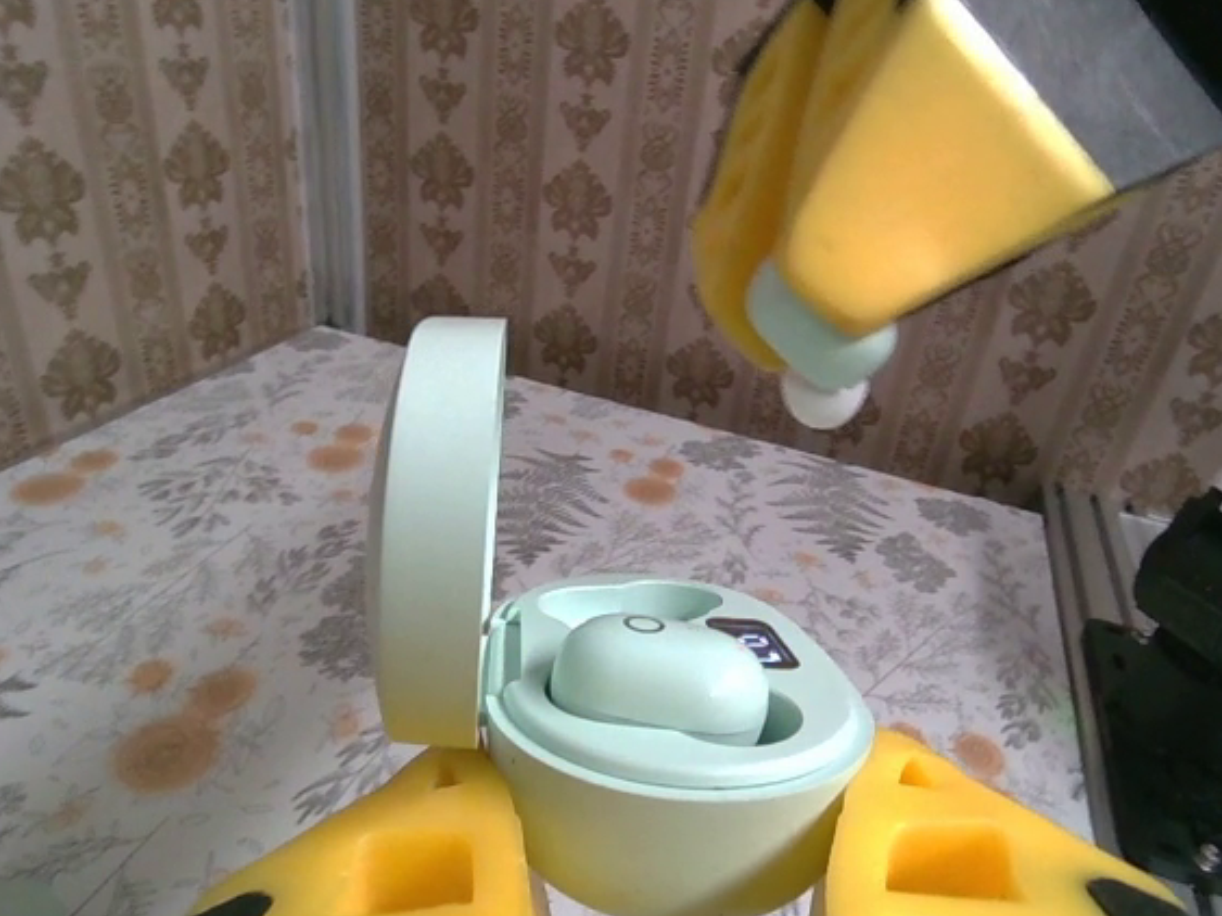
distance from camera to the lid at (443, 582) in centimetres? 7.3 cm
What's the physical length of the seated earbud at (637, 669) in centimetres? 2.0 cm
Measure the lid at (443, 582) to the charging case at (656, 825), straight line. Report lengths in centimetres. 2.7 cm
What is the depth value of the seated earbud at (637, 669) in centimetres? 7.6 cm
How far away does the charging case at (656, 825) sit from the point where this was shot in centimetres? 6.9 cm
